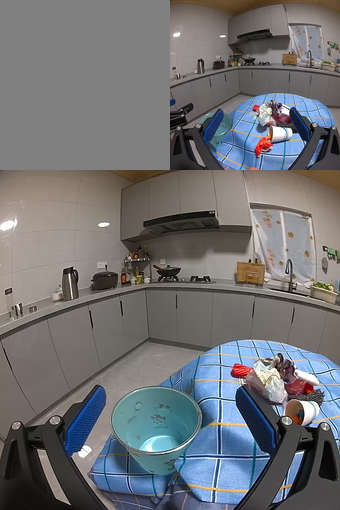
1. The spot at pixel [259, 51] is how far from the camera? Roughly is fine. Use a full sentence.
From where the picture was taken, the spot at pixel [259, 51] is about 7 feet away.
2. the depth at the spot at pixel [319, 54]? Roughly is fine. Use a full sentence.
In camera coordinates, the spot at pixel [319, 54] has a depth of 5 feet.
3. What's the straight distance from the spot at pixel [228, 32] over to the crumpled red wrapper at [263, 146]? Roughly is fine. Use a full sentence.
From the spot at pixel [228, 32] to the crumpled red wrapper at [263, 146] it is 9 feet.
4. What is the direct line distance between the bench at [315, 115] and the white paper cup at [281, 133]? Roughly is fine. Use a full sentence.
The estimated distance from the white paper cup at [281, 133] to the bench at [315, 115] is 1 foot.
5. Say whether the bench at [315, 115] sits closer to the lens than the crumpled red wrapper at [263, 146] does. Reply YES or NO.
NO.
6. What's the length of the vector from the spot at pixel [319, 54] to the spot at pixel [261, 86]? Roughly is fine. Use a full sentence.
The 3D distance between the spot at pixel [319, 54] and the spot at pixel [261, 86] comes to 6 feet.
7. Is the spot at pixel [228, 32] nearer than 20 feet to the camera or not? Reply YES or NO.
YES.
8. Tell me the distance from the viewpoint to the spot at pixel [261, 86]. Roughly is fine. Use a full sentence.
The z-distance from the camera to the spot at pixel [261, 86] is 6 feet.
